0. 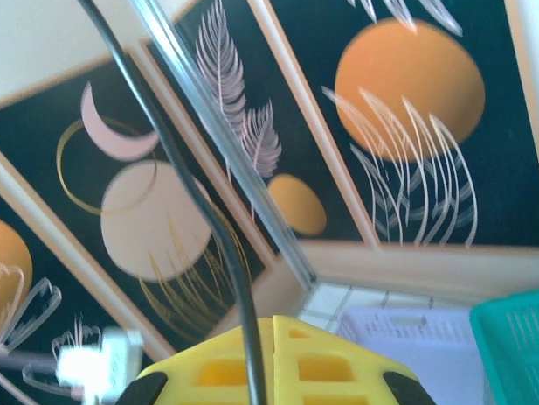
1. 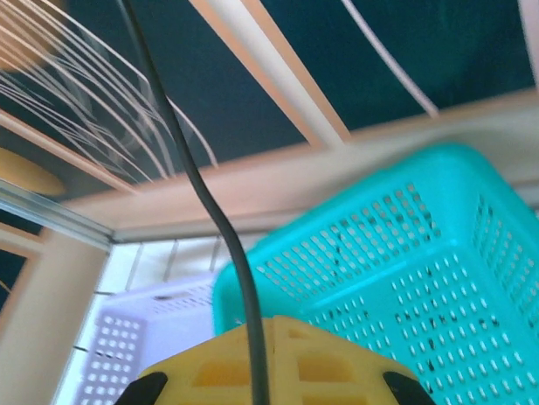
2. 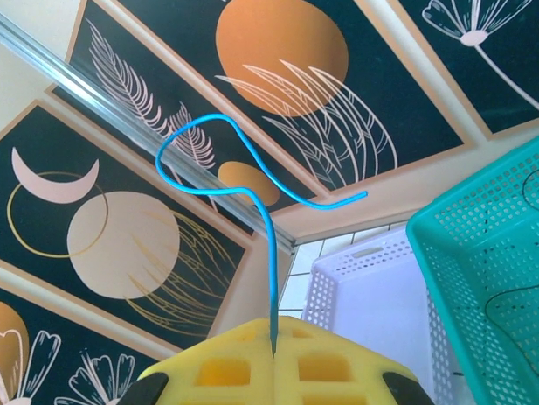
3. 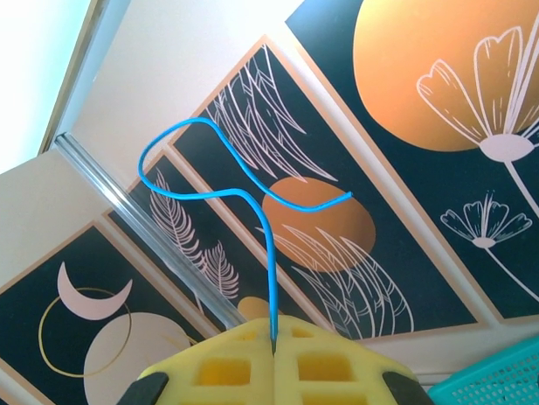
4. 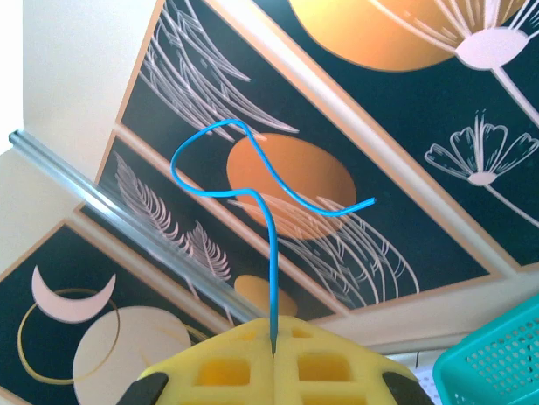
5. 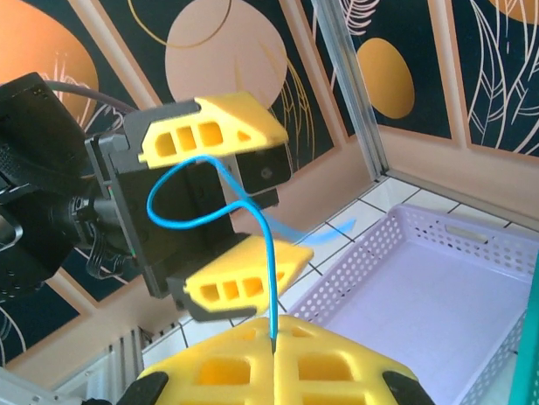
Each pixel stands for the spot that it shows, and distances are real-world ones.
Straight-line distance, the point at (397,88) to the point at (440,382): 0.54 metres.
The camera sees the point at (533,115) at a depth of 0.50 metres.
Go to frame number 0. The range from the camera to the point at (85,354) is 0.22 metres.
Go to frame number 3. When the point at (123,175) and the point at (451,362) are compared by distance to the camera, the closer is the point at (451,362).
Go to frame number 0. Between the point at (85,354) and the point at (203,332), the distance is 0.61 metres.
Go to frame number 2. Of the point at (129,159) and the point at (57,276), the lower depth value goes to the point at (57,276).
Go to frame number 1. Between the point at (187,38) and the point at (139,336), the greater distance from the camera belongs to the point at (139,336).
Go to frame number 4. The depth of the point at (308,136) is 0.50 metres.
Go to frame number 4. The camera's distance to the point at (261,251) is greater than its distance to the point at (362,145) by 0.27 metres.
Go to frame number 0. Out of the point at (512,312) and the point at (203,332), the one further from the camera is the point at (203,332).
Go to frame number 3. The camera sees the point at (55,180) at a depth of 0.82 metres.
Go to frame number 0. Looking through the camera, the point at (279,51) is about 0.63 metres away.
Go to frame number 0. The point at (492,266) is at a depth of 0.63 metres.
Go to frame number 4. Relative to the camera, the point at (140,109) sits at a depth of 0.60 metres.
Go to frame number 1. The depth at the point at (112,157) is 0.45 metres.
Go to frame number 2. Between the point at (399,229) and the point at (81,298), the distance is 0.65 metres.
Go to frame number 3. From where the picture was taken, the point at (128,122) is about 0.74 metres away.
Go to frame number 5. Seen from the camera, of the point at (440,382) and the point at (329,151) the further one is the point at (329,151).
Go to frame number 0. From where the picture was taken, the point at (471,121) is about 0.50 metres away.
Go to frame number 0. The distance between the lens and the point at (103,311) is 0.65 metres.
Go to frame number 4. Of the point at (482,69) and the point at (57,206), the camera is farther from the point at (57,206).
